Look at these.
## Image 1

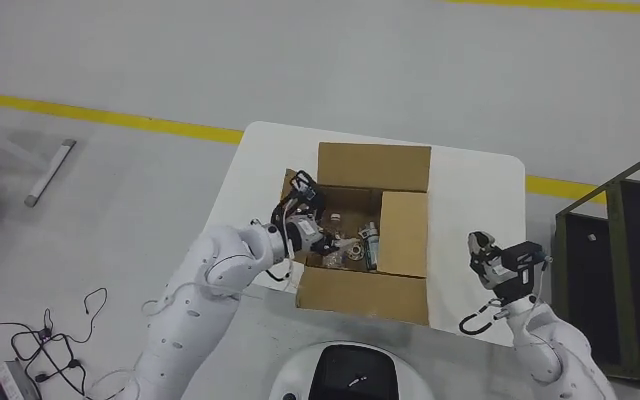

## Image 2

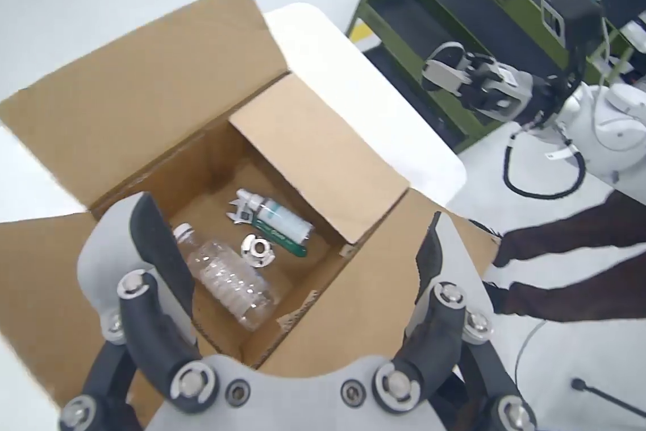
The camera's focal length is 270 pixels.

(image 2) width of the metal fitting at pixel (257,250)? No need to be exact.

58 millimetres

